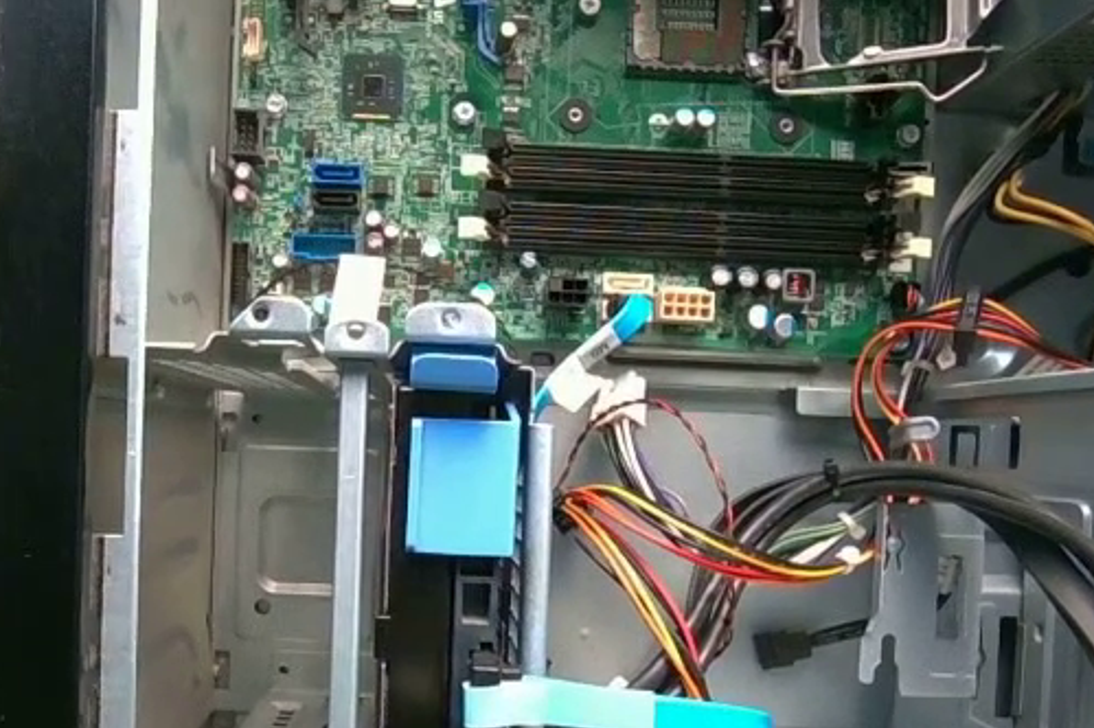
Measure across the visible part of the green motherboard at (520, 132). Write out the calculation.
True size ~ 24.5 cm
Opposite edges: (234, 124), (920, 145)
Size in the image = sqrt((920 - 234)**2 + (145 - 124)**2) = 686 px
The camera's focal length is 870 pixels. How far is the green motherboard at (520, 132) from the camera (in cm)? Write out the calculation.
Depth = focal length * true size / size in the image = 870 * 24.5 / 686 = 31.1 cm
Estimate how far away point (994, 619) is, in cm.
31.9
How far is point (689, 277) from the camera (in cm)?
30.9
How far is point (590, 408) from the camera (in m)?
0.318
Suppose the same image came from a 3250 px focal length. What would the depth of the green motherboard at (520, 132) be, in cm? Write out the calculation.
Depth = focal length * true size / size in the image = 3250 * 24.5 / 686 = 116.1 cm
